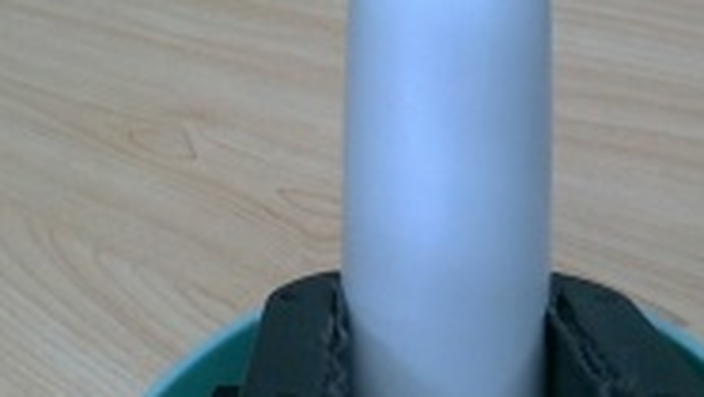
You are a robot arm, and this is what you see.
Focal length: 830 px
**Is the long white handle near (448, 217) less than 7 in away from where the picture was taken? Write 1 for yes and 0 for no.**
1

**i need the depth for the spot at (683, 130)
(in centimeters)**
26.8 cm

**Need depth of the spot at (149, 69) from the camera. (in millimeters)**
333 mm

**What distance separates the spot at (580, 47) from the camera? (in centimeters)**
30.7 cm

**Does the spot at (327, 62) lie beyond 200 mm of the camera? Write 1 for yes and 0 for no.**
1

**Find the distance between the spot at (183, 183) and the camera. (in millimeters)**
282 mm

